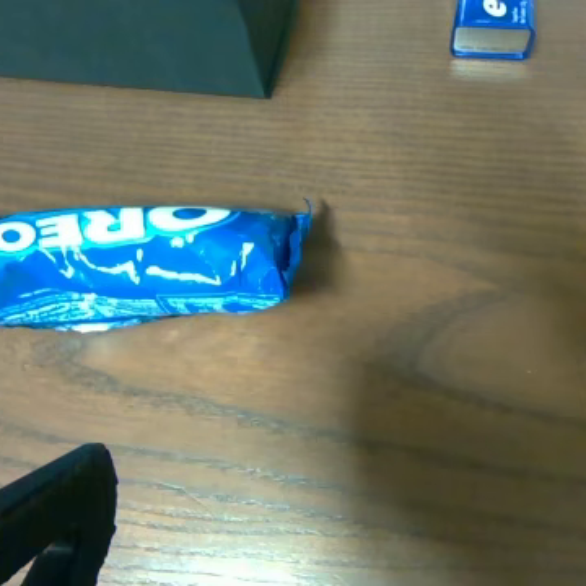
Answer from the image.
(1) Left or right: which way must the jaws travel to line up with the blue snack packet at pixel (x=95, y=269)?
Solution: left
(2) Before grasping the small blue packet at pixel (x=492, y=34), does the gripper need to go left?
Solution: no
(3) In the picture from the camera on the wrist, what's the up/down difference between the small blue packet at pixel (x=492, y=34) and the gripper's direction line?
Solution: 7.8 centimeters up
